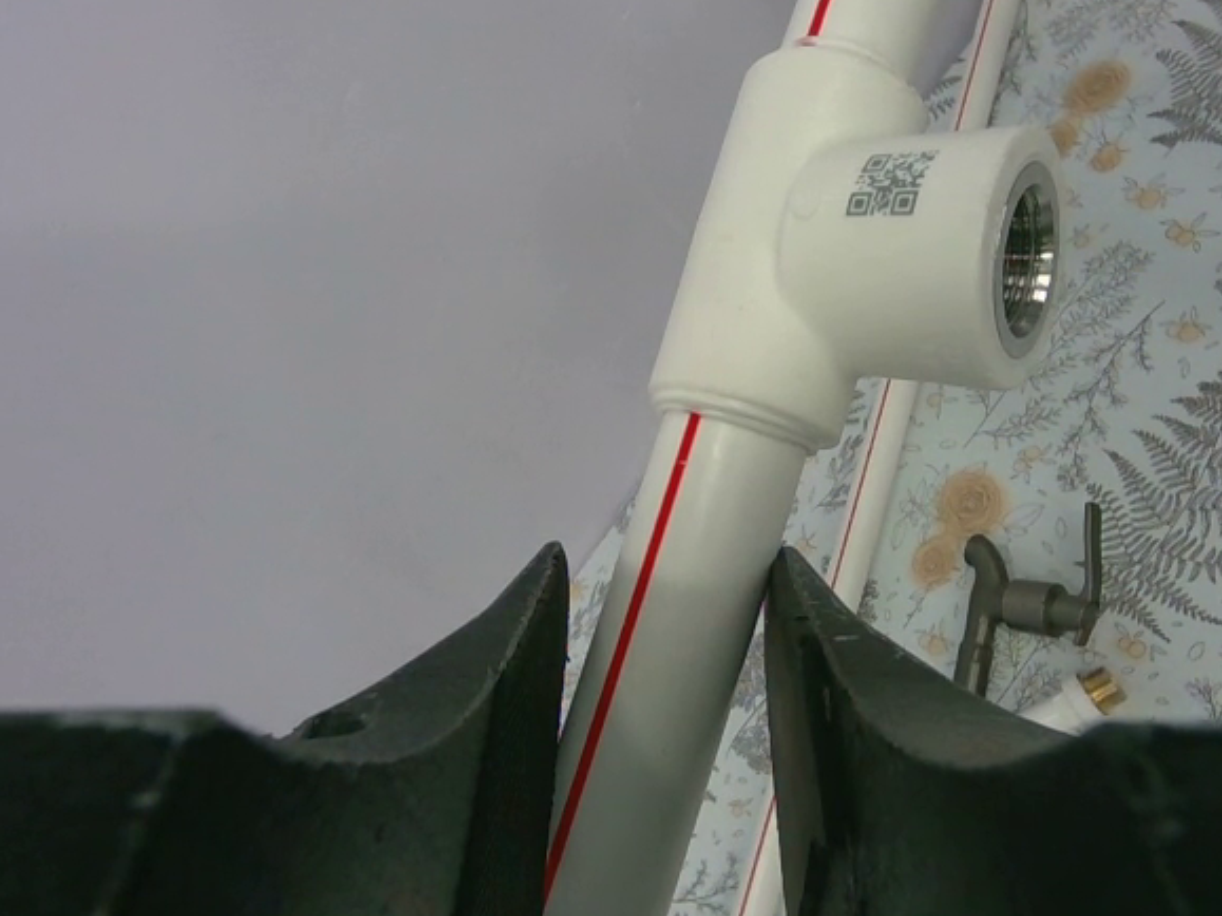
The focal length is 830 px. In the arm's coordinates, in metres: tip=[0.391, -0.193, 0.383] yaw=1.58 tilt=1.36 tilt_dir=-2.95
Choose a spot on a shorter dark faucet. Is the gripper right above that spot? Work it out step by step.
Shorter dark faucet: pixel (1039, 606)
Where the gripper would land: (672, 569)
Offset right in the picture ≈ -0.035 m, ignoring height (the point only appears right of the landing spot because of the viewpoint)
Offset up in the picture ≈ 0.066 m, ignoring height (the point only appears below the landing spot because of the viewpoint)
Picture right, in the arm's axes = (cos(yaw), sin(yaw)) = (cos(1.58), sin(1.58)) = (-0.009, 1.000)
Picture up, in the arm's axes = (-sin(yaw), cos(yaw)) = (-1.000, -0.009)
Move = offset right · picture right + offset up · picture up = -0.035 · (-0.009, 1.000) + 0.066 · (-1.000, -0.009) = (-0.066, -0.036) m
Target = tip + move = (0.391, -0.193) + (-0.066, -0.036) = (0.325, -0.229) m
Length of the move = √((-0.066)² + (-0.036)²) = 0.075 m
Lined up (within 0.02 m)? 0.075 ≥ 0.02, so no
